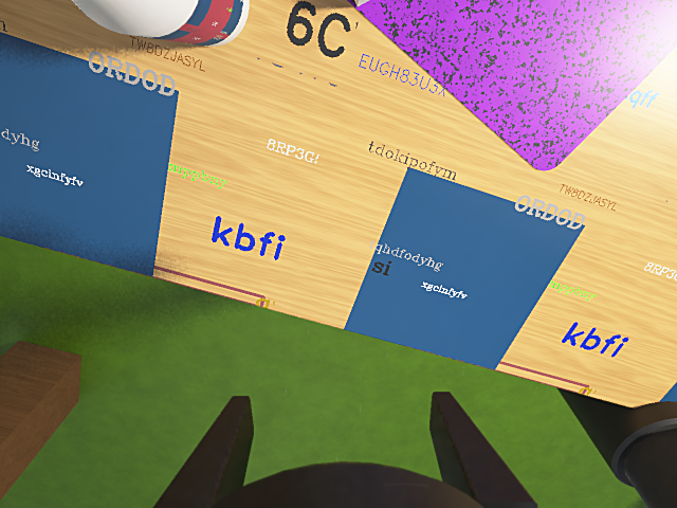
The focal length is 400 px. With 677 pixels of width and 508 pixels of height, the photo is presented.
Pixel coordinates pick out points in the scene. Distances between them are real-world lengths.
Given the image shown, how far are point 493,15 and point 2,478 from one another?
130.7cm

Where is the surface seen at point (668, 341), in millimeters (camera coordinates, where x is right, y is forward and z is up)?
(264, 321, -70)

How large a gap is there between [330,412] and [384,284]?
106.6cm

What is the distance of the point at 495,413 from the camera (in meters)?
1.250

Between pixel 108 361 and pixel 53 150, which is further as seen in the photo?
pixel 108 361

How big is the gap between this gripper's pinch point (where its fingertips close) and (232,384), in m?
1.165

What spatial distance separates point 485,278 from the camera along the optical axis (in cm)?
29.9

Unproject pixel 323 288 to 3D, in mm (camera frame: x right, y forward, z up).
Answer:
(-12, 303, -26)

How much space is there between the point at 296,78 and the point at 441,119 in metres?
0.093

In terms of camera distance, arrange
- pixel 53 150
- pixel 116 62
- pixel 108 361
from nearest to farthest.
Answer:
pixel 116 62 → pixel 53 150 → pixel 108 361

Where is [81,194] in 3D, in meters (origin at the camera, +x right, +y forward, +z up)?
(-0.175, 0.274, 0.041)

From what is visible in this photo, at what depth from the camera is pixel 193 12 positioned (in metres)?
0.156

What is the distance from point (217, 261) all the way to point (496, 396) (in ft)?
3.832

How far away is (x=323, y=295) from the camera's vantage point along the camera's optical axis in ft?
1.005

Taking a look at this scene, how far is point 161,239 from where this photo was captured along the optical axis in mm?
288

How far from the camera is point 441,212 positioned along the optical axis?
0.277 metres

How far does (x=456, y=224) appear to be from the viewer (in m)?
0.281

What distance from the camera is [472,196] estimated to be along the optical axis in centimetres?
27.2

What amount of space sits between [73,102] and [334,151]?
0.165 metres

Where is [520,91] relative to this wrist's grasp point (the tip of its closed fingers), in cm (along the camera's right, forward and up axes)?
(10.9, 9.9, 15.5)

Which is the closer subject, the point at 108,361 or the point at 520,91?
the point at 520,91

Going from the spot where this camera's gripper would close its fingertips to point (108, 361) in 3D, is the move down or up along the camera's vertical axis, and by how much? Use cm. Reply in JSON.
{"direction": "down", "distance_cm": 25.9}

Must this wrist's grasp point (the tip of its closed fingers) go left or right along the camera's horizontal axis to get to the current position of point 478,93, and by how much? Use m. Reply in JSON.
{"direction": "right", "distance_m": 0.084}

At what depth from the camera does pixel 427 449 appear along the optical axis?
1.321m

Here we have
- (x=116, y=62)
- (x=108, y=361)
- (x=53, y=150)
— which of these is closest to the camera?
(x=116, y=62)

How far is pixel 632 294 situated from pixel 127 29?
0.355 meters
